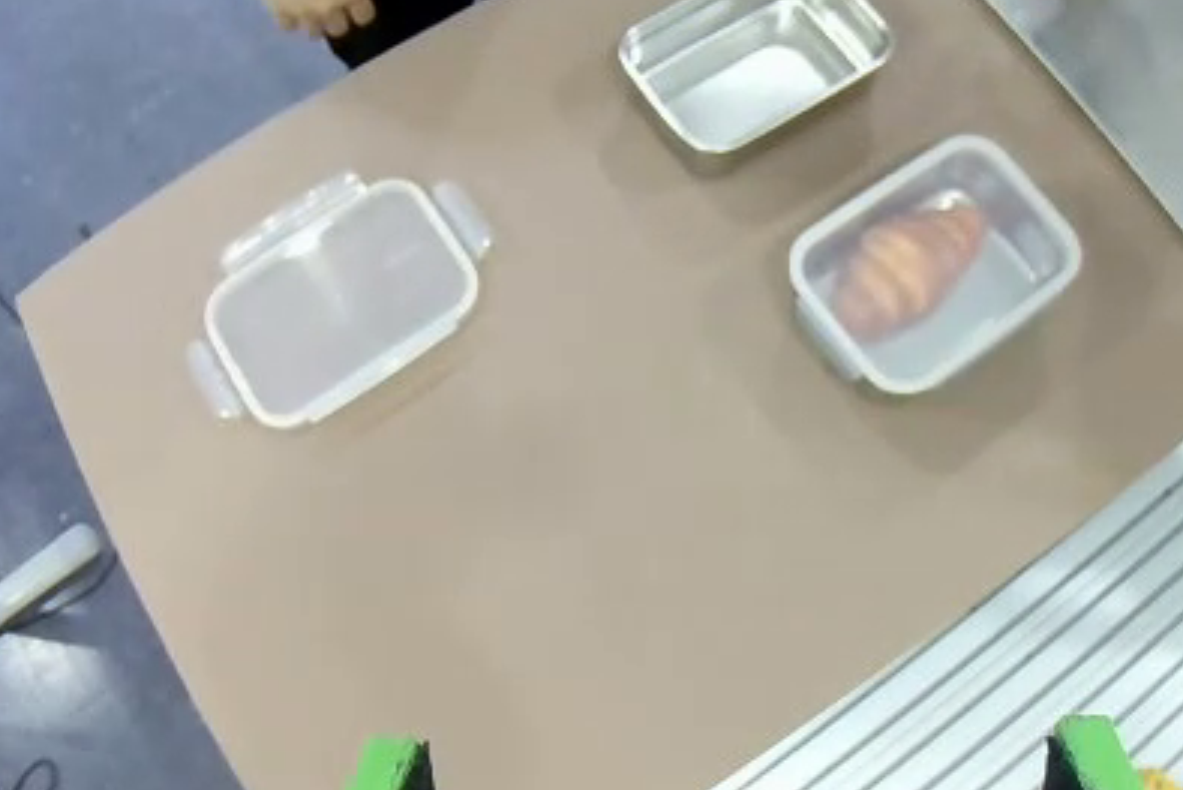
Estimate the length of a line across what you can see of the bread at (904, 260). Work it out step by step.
Actual span ≈ 7.3 cm
Edges: (871, 227), (943, 299)
Span in pixels = sqrt((943 - 871)^2 + (299 - 227)^2) = 102 px
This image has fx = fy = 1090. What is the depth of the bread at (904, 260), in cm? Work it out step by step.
Depth = focal length * actual span / span in pixels = 1090 * 7.3 / 102 = 78.0 cm
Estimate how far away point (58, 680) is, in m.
1.475
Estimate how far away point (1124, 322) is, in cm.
78.6
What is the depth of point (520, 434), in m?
0.727
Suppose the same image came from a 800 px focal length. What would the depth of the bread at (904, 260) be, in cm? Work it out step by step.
Depth = focal length * actual span / span in pixels = 800 * 7.3 / 102 = 57.3 cm
